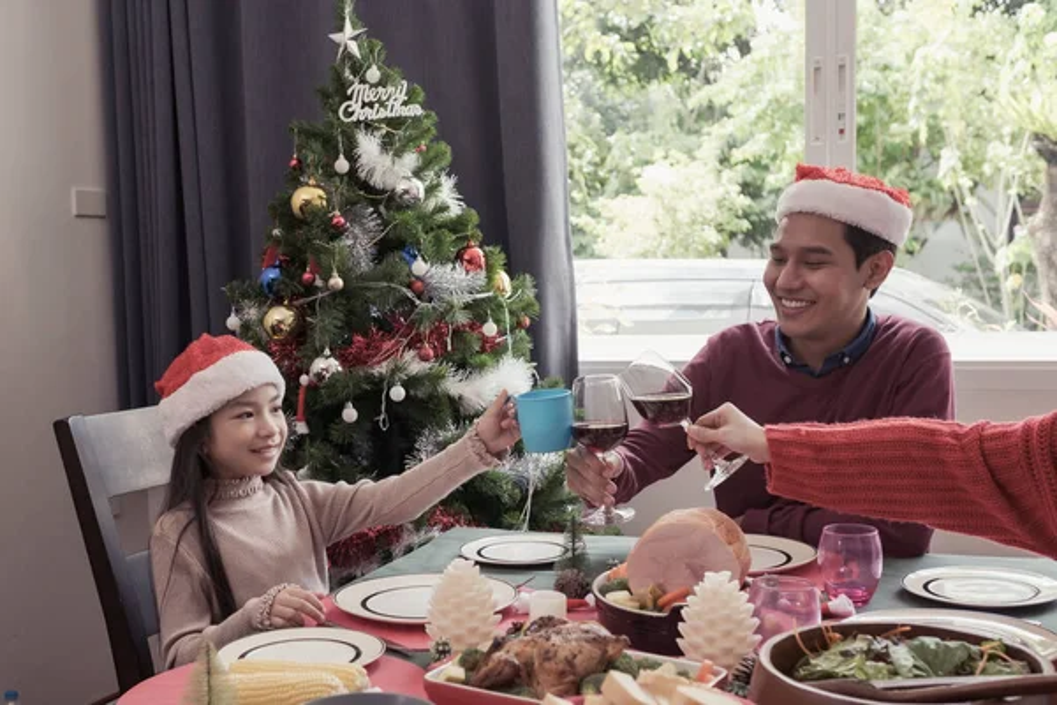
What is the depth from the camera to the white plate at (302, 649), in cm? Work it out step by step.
Opposite edges: (224, 646), (385, 651)
True size parallel to the image plane: about 19.4 cm
Size in pixels = sqrt((385 - 224)^2 + (651 - 646)^2) = 161 px
Focal length: about 1170 px
Depth = focal length * true size / size in pixels = 1170 * 19.4 / 161 = 141.0 cm
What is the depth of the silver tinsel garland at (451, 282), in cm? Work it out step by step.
Opposite edges: (423, 281), (486, 287)
True size parallel to the image plane: about 15.0 cm
Size in pixels = sqrt((486 - 423)^2 + (287 - 281)^2) = 63 px
Depth = focal length * true size / size in pixels = 1170 * 15.0 / 63 = 278.6 cm
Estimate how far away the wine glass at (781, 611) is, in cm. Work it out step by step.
Opposite edges: (749, 598), (821, 598)
True size parallel to the image plane: about 7.7 cm
Size in pixels = 821 - 749 = 72 px
Depth = focal length * true size / size in pixels = 1170 * 7.7 / 72 = 125.1 cm
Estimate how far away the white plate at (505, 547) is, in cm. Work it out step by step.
Opposite edges: (460, 549), (565, 549)
True size parallel to the image plane: about 16.9 cm
Size in pixels = 565 - 460 = 105 px
Depth = focal length * true size / size in pixels = 1170 * 16.9 / 105 = 188.3 cm
